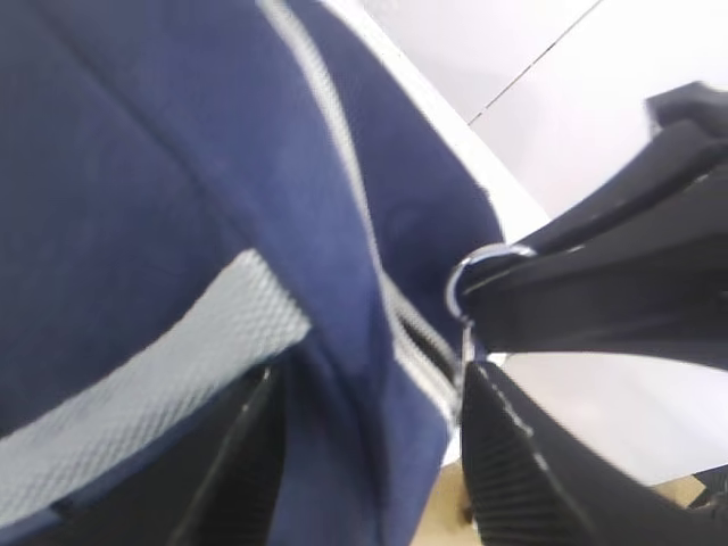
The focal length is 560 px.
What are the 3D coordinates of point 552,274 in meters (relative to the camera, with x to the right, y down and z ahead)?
(0.049, 0.005, 0.147)

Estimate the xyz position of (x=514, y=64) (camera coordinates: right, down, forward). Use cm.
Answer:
(23.1, -29.2, 86.3)

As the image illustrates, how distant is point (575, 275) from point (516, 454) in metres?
0.062

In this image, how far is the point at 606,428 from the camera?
1137mm

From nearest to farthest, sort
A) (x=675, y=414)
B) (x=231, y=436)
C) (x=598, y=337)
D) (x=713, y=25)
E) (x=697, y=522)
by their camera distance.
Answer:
1. (x=697, y=522)
2. (x=231, y=436)
3. (x=598, y=337)
4. (x=713, y=25)
5. (x=675, y=414)

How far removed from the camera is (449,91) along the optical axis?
922 mm

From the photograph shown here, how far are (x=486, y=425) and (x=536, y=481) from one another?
0.093 ft

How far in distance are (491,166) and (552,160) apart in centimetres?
21.4

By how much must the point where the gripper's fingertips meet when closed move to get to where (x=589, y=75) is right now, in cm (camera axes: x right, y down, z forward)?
(31.6, -28.9, 67.8)

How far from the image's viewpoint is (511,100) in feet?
2.907

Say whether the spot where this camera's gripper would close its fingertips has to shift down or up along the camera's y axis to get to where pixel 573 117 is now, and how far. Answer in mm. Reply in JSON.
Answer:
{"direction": "up", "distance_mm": 239}

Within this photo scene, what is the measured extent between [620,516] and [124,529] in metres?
0.061

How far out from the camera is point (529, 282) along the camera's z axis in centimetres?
15.0

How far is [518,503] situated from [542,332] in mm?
63

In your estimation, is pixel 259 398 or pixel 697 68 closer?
pixel 259 398

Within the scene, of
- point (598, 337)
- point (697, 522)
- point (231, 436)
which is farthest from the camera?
point (598, 337)

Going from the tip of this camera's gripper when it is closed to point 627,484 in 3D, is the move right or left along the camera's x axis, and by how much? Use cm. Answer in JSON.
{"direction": "right", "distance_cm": 3.4}

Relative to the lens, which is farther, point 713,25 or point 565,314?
point 713,25

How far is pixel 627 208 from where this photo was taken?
0.144m

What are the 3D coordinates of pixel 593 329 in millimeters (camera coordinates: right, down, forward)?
(60, 20, 147)

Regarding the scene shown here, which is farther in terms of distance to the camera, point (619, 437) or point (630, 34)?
point (619, 437)

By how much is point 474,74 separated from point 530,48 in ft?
0.306

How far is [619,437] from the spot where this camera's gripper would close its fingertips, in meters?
1.180

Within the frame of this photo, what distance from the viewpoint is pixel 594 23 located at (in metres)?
0.768

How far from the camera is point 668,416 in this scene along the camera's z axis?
3.441 ft

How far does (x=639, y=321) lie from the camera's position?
142 mm

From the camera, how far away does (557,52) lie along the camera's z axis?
816mm
